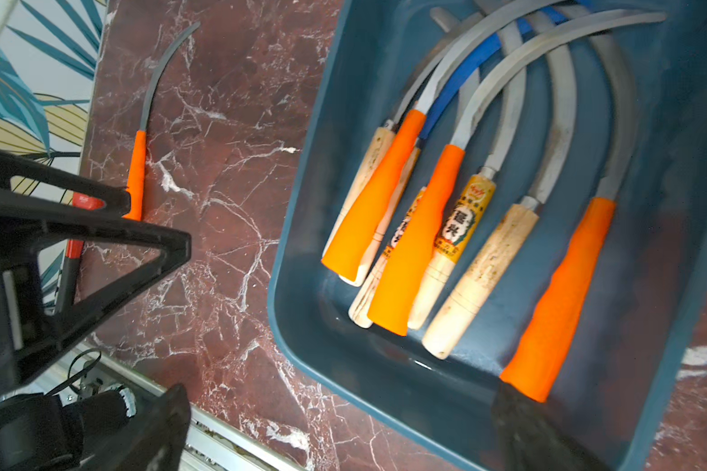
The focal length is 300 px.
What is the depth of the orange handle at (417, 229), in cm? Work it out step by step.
Actual size ≈ 14.1 cm
Endpoints: (385, 327), (445, 147)
Apparent size = √((445 − 385)² + (327 − 147)²) = 190 px
Distance = focal length × actual size / apparent size = 300 × 14.1 / 190 = 22.3 cm
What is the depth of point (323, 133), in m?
0.258
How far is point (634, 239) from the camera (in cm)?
20.8
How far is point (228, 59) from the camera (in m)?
0.395
